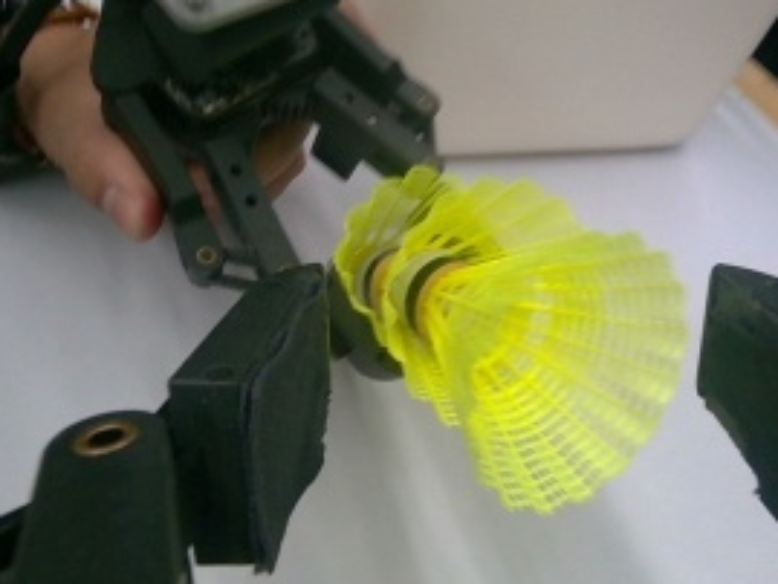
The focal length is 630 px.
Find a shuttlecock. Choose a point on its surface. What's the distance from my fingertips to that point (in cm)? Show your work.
Where the fingertips would meet: pixel (511, 302), depth ~ 11.2 cm
Shuttlecock: pixel (582, 322), depth ~ 14.8 cm
Forward = object depth - fingertip depth = 14.8 - 11.2 = 3.6 cm
Right of the fingertips ~ 2.0 cm
Down from the fingertips ~ 0.7 cm
Distance = sqrt(forward**2 + right**2 + down**2) = sqrt(3.6**2 + 2.0**2 + 0.7**2) = 4.2 cm
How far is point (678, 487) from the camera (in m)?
0.25
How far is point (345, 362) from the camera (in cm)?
25.4
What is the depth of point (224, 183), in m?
0.18
